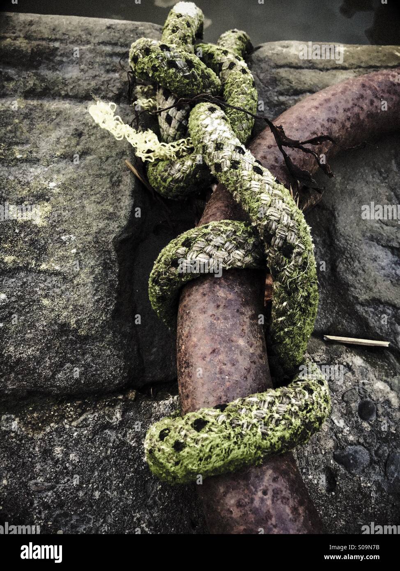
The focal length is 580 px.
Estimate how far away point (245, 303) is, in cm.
30.2
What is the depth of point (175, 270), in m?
0.30
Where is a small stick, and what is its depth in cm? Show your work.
Pixel: (357, 341)
Edges: (323, 337), (388, 345)
Size in the image = √((388 - 323)² + (345 - 337)²) = 65 px
True size ≈ 4.1 cm
Depth = focal length · true size / size in the image = 580 · 4.1 / 65 = 36.6 cm
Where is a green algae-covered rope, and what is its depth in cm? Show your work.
Pixel: (237, 432)
Edges: (148, 463), (328, 399)
Size in the image = √((328 - 148)² + (463 - 399)²) = 191 px
True size ≈ 8.8 cm
Depth = focal length · true size / size in the image = 580 · 8.8 / 191 = 26.7 cm
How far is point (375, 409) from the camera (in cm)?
34.0
